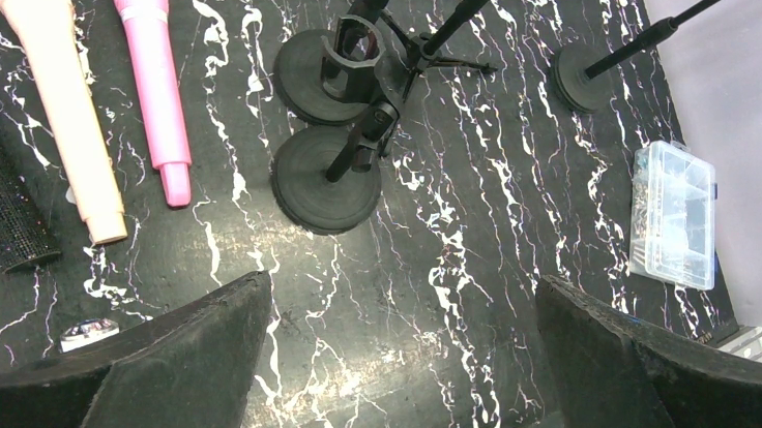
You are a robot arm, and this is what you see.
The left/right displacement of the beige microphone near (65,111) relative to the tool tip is 276 millimetres to the left.
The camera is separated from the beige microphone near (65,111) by 359 millimetres.
